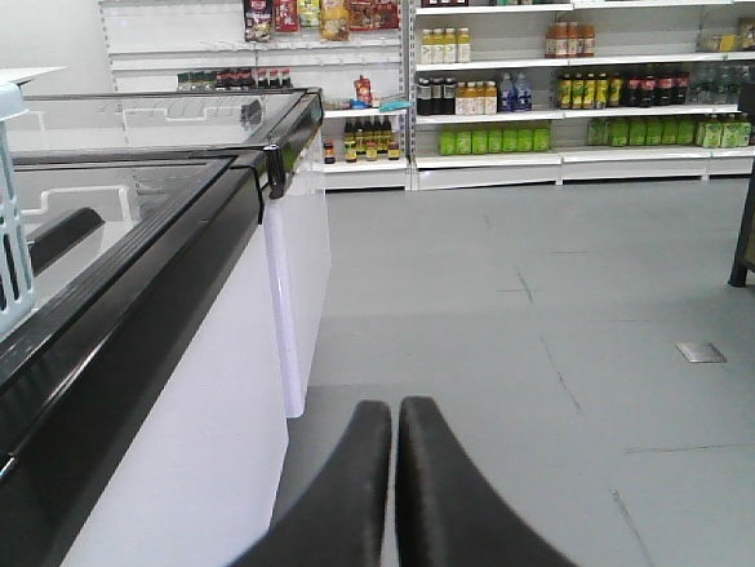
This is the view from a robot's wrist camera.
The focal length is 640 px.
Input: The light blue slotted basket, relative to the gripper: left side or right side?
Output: left
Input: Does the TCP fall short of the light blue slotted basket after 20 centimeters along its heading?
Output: yes
